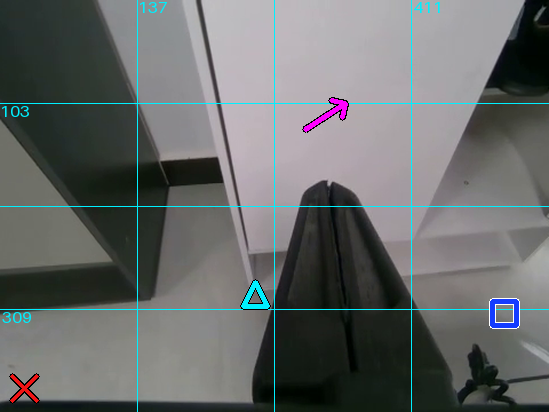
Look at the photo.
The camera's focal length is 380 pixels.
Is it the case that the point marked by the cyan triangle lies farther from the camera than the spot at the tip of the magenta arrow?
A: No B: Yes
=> B
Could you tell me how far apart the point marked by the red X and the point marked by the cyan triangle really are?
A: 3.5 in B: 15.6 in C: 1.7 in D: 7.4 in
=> B
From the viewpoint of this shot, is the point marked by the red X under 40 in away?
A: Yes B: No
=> A
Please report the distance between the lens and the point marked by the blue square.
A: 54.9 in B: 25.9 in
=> B
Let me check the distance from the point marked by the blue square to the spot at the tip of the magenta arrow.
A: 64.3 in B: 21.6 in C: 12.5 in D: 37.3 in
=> B
